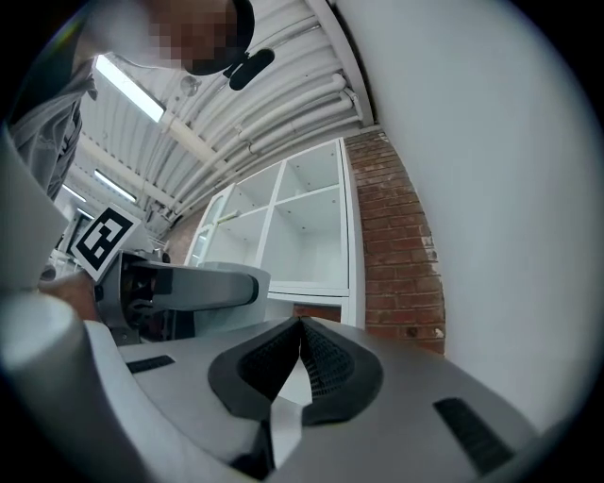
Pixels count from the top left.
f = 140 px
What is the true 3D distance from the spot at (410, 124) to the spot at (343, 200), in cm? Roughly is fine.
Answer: ~55 centimeters
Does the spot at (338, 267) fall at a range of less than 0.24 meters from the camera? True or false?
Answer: False
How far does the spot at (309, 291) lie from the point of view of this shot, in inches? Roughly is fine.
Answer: ~13 inches
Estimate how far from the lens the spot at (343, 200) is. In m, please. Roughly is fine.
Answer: ~0.39 meters
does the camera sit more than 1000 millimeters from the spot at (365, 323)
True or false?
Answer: False
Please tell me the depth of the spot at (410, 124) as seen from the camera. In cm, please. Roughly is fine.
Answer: ~44 centimeters
